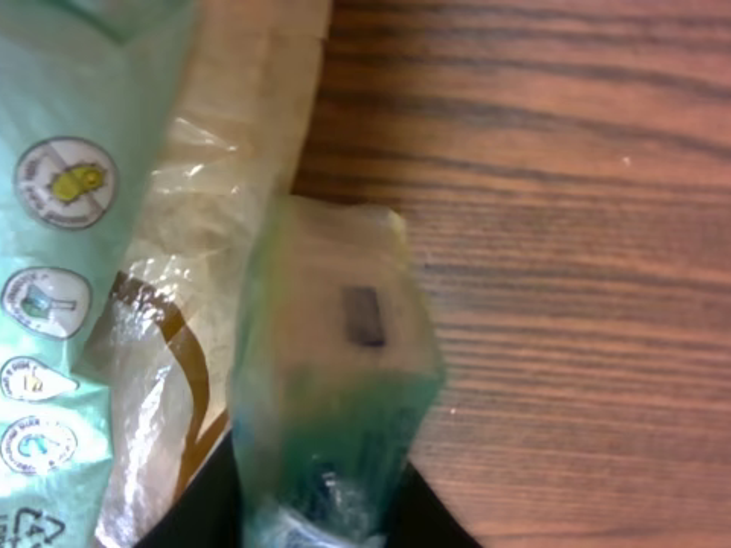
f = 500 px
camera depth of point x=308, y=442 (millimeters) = 67
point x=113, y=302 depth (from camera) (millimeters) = 98
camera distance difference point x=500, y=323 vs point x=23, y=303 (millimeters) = 50
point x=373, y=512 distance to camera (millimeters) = 70
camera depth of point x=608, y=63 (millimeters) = 91
